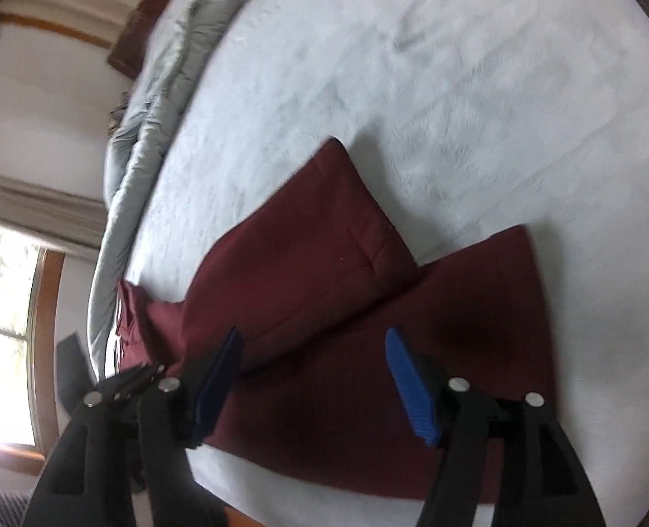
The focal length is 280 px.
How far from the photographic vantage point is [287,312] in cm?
17.4

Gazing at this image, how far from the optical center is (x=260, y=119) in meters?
0.343

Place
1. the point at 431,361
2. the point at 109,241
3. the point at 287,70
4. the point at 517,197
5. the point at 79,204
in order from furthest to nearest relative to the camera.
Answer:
1. the point at 79,204
2. the point at 109,241
3. the point at 287,70
4. the point at 517,197
5. the point at 431,361

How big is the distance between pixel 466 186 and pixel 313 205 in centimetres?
10.1

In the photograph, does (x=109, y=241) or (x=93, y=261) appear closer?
(x=109, y=241)

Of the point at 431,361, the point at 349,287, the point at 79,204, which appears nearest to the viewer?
the point at 431,361

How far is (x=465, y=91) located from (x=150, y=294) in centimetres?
66.8

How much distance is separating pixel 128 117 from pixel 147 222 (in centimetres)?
56.1

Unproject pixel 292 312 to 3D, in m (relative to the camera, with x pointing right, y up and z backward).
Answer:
(-0.020, -0.030, -0.173)

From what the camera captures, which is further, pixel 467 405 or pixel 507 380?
pixel 507 380

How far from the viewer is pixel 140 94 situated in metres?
0.838

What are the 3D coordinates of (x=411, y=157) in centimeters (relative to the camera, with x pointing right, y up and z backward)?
(5.7, 6.8, -16.6)

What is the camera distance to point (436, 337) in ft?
0.427

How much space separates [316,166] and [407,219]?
7.9cm

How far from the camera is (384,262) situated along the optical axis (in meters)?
0.150

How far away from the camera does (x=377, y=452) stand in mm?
133

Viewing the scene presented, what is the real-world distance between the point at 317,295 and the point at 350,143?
0.124 metres

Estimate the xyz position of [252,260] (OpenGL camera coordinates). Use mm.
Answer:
(-52, 3, -200)

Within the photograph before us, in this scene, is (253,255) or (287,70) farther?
(287,70)

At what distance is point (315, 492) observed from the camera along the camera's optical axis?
0.547 ft

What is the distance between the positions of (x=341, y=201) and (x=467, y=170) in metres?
0.082

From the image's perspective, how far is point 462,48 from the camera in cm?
14.3

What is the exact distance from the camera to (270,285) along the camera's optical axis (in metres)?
0.187
